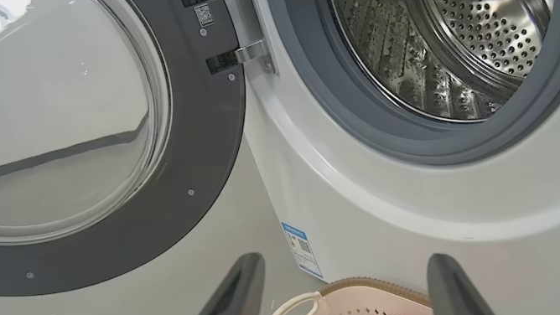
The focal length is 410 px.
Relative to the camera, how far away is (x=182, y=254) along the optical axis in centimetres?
94.5

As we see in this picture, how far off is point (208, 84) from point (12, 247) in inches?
10.70

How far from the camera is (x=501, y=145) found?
0.323 m

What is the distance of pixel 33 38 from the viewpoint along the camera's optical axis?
0.395 m

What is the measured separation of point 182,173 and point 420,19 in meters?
0.422

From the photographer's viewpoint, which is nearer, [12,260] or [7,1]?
[7,1]

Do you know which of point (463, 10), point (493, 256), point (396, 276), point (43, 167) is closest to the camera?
point (493, 256)

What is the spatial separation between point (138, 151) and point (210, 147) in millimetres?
83

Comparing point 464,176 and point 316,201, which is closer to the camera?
point 464,176

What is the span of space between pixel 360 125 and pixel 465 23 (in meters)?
0.309

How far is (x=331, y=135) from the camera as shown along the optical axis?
0.497 m

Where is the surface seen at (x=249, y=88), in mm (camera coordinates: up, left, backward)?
(89, 40, -554)

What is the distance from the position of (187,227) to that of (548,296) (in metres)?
0.415

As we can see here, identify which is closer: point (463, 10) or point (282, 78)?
point (282, 78)

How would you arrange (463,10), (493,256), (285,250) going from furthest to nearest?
(285,250), (463,10), (493,256)

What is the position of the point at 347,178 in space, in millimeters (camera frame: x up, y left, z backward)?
(-27, -83, -509)

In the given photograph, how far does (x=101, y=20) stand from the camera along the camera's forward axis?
1.341 feet

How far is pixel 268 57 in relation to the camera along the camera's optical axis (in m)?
0.515

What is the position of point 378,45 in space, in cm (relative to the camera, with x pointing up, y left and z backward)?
(15.0, -13.1, -55.6)

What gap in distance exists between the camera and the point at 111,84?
1.420 feet

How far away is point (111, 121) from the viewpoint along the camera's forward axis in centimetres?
44.6

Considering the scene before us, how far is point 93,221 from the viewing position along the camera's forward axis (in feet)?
1.414

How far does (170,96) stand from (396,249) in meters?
0.313
